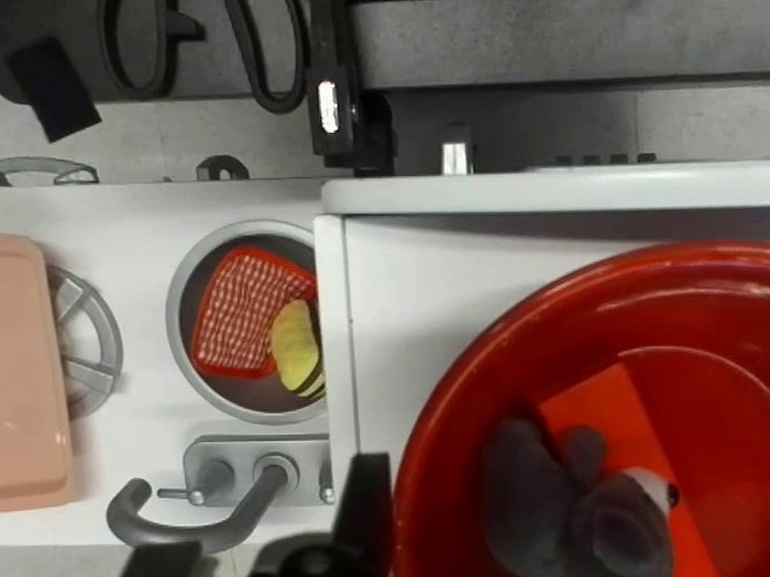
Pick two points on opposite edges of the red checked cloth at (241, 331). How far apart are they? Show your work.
True size ≈ 10.7 cm
Opposite edges: (219, 375), (279, 256)
Apparent size = √((279 - 219)² + (375 - 256)²) = 133 px
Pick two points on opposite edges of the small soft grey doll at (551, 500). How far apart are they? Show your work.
True size ≈ 6.3 cm
Opposite edges: (482, 459), (671, 573)
Apparent size = √((671 - 482)² + (573 - 459)²) = 221 px
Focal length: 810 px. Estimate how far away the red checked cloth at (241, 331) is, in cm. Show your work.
Distance = focal length · true size / apparent size = 810 · 10.7 / 133 = 65.2 cm
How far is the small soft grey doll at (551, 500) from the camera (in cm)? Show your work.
Distance = focal length · true size / apparent size = 810 · 6.3 / 221 = 23.1 cm
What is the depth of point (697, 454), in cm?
25.5
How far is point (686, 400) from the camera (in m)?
0.250
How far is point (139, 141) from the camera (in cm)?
103.6
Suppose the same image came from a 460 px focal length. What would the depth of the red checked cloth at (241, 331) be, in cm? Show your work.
Distance = focal length · true size / apparent size = 460 · 10.7 / 133 = 37.0 cm
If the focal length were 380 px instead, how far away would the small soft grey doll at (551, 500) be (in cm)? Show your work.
Distance = focal length · true size / apparent size = 380 · 6.3 / 221 = 10.8 cm
